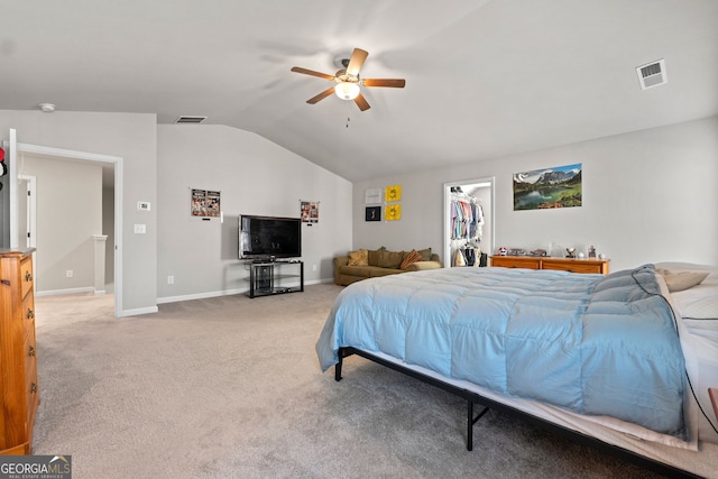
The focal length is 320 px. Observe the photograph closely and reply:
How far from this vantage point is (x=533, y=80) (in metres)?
3.27

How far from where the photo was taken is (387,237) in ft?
22.2

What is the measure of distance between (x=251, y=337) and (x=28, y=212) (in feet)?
16.3

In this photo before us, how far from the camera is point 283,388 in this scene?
2.18 metres

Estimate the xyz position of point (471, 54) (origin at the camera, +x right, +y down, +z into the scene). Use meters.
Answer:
(1.08, -1.77, 3.04)

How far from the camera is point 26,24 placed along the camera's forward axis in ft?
6.99

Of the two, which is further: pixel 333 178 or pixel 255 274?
pixel 333 178

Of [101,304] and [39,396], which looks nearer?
[39,396]

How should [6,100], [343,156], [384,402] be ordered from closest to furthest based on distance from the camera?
[384,402]
[6,100]
[343,156]

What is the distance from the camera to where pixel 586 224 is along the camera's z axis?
4211 millimetres

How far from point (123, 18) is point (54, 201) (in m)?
4.95

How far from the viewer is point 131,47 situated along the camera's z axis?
2.58m

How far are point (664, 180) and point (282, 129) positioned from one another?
17.5 feet

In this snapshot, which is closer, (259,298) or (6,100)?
(6,100)

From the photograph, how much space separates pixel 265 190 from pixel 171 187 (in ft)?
5.18

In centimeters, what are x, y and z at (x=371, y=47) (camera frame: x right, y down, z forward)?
(12, -183, 302)

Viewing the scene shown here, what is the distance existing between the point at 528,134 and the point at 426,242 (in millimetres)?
2553

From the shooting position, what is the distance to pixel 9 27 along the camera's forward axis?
2.14m

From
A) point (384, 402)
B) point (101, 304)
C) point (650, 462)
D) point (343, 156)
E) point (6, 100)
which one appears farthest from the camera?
point (343, 156)

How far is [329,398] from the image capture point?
6.73 feet

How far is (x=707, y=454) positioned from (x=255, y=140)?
20.7 ft

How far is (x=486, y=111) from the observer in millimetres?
3947

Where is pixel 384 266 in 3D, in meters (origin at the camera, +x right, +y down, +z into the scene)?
(0.51, 0.54, 6.37)
